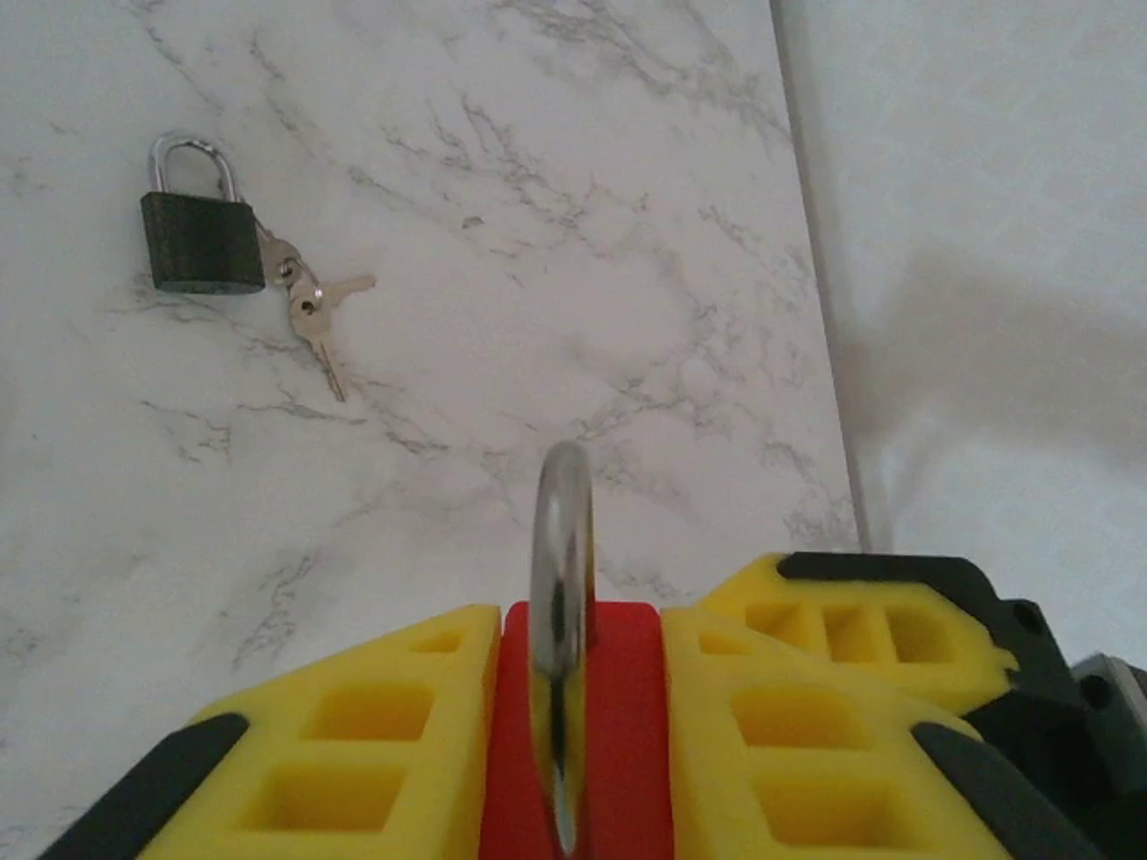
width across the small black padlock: 31 millimeters.
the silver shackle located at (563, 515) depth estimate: 64 millimeters.
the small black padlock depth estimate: 213 millimeters.
